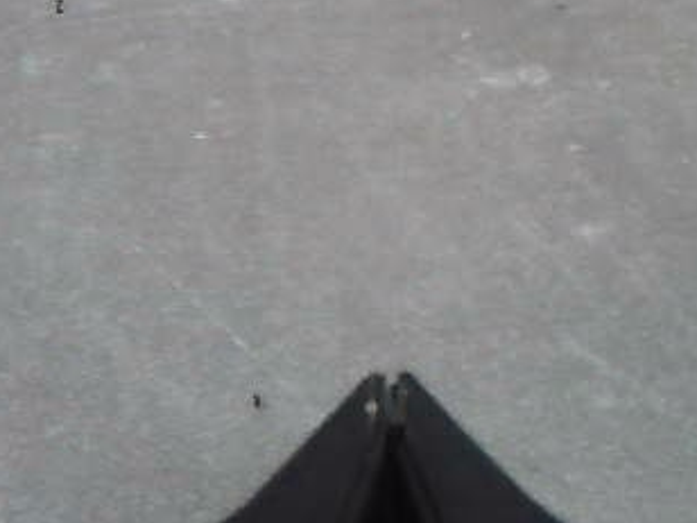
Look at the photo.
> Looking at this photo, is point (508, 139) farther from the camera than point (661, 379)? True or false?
True.
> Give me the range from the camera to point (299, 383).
~281 millimetres.
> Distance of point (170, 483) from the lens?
~254 millimetres.
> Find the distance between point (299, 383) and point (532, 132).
~158 millimetres.
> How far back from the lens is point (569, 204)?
~352 millimetres.
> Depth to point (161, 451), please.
~261 millimetres.
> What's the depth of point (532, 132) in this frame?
~388 millimetres.
